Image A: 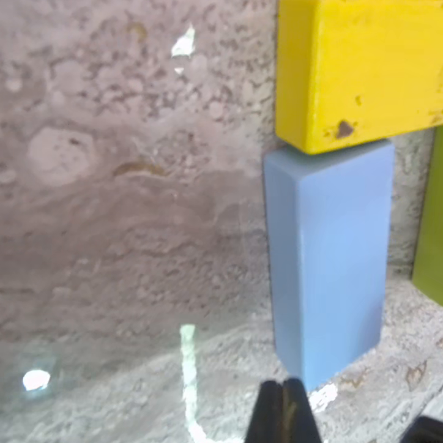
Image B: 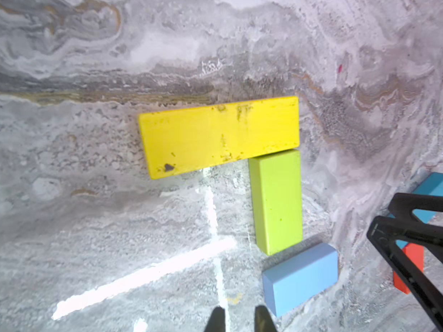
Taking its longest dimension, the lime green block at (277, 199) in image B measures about 0.06 m.
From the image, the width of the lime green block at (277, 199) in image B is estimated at 0.03 m.
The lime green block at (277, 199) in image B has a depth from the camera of 0.15 m.
